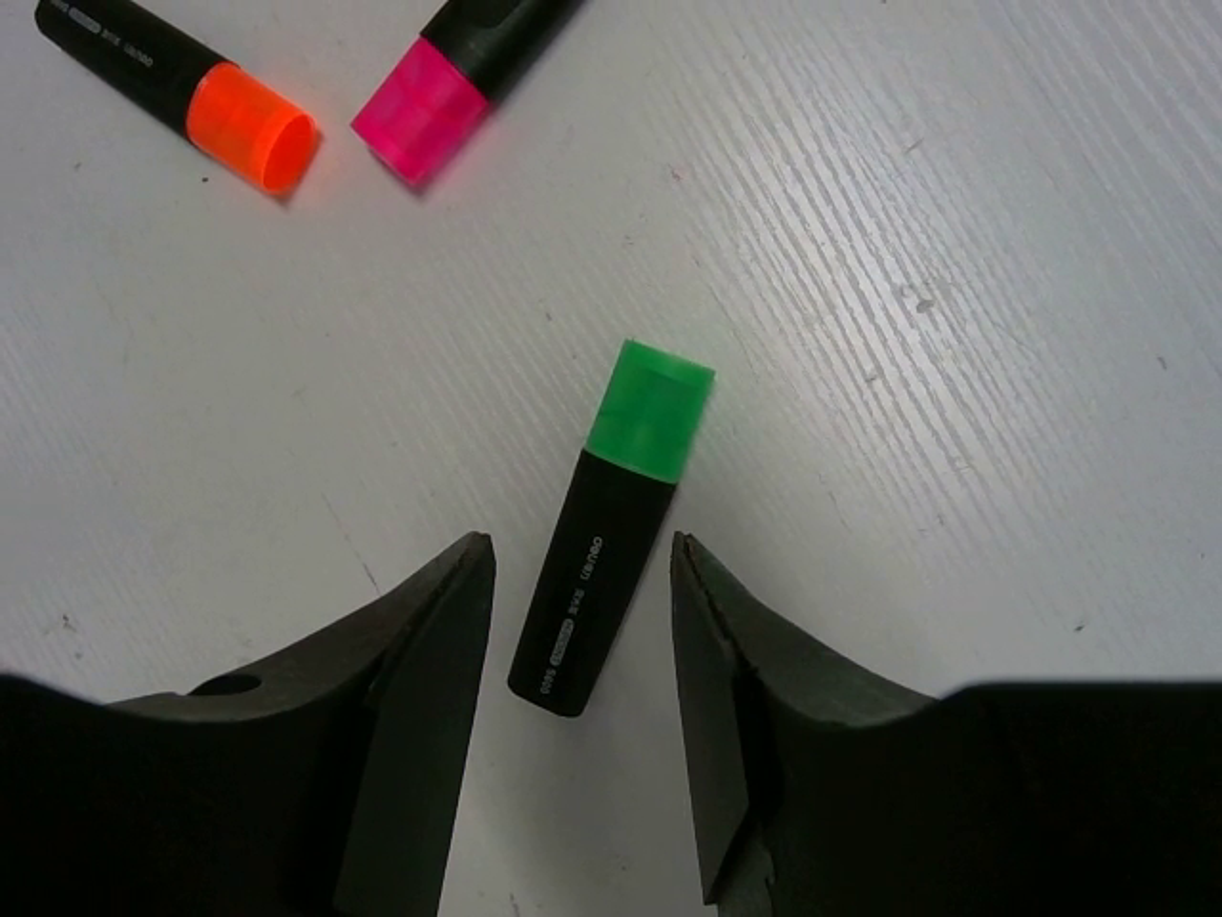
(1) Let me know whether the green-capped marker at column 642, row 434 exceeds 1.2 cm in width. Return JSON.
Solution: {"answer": true}
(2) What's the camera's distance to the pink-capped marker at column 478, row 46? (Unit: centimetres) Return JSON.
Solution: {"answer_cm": 20.2}
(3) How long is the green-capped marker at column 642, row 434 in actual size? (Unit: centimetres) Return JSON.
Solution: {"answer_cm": 10.3}
